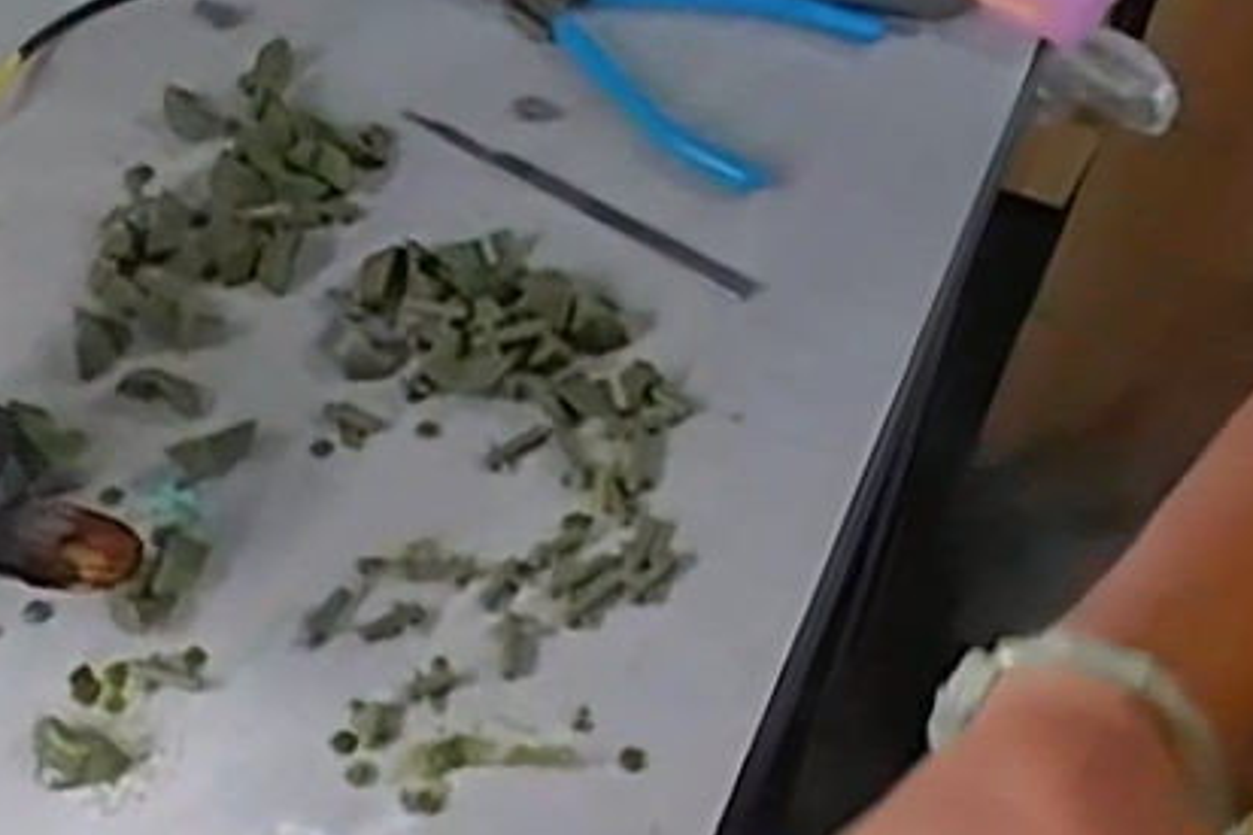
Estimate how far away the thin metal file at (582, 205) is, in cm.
57.1
